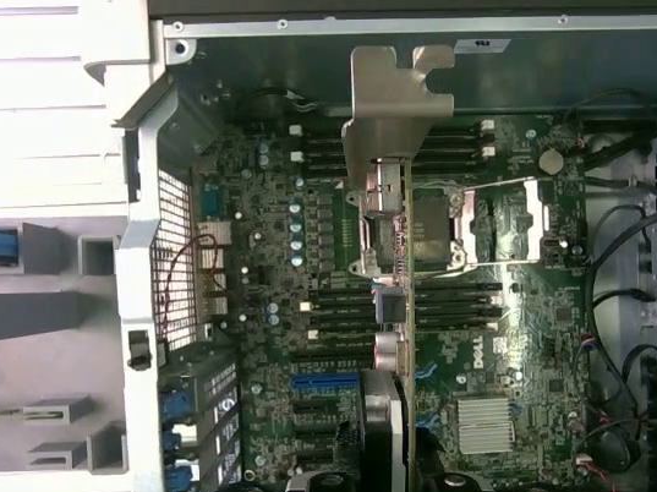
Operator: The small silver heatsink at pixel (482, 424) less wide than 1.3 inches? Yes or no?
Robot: No.
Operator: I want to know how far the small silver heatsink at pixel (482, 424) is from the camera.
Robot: Somewhere near 0.386 meters.
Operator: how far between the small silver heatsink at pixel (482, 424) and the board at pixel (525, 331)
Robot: approx 0.083 meters
